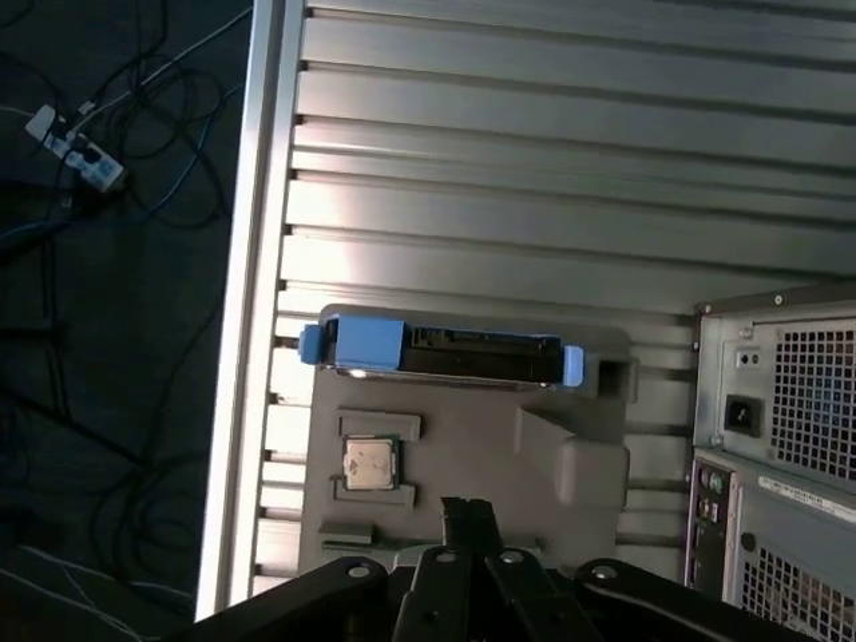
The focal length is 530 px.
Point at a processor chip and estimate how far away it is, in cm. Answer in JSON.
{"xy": [369, 455], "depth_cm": 35.0}
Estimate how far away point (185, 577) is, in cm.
116.5
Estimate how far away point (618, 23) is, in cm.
38.3
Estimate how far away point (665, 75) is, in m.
0.38
